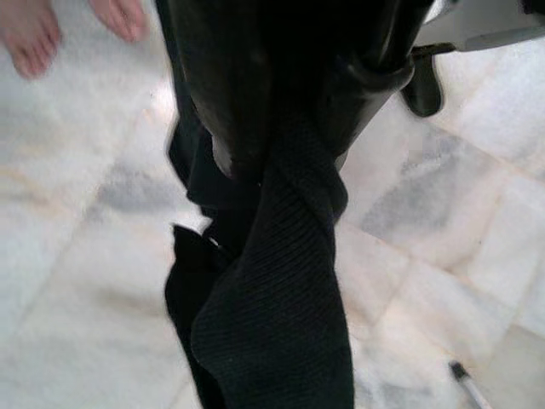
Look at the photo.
How far does the camera sit from the person at column 30, row 38? Write numbers in words.
Fifty-seven centimetres

If I drew a straight line from the spot at column 136, row 294 to the person at column 30, row 38, how long would it be? Write numbers in words.
Forty-eight centimetres

what is distance of the spot at column 482, row 394 to the camera
Write numbers in words.
Seventy-five centimetres

what depth is the spot at column 345, row 228 at
Write numbers in words.
Sixty-seven centimetres

